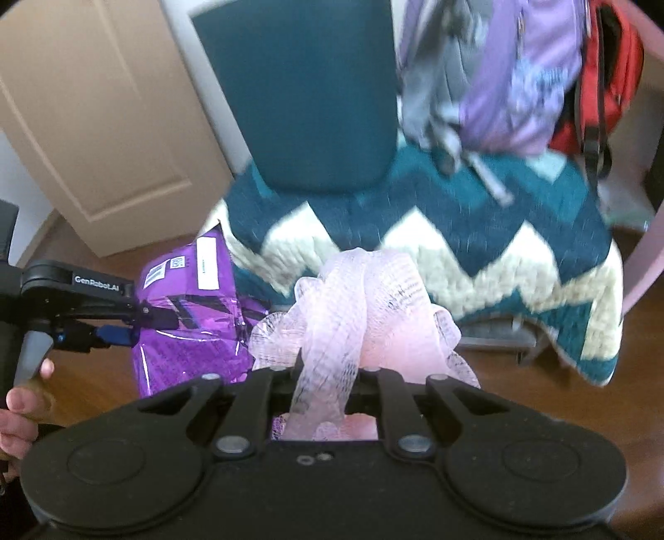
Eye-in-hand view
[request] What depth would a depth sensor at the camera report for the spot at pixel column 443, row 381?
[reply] 8.7cm
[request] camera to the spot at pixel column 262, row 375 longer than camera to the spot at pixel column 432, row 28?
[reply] no
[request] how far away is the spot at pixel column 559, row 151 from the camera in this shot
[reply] 39.6cm
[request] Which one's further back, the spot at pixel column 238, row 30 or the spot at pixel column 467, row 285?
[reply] the spot at pixel column 467, row 285
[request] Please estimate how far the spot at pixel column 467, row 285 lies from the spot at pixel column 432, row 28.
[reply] 40.7cm
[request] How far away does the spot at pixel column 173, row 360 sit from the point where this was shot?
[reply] 21.6cm
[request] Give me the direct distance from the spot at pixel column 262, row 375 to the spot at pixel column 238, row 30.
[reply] 32.8cm
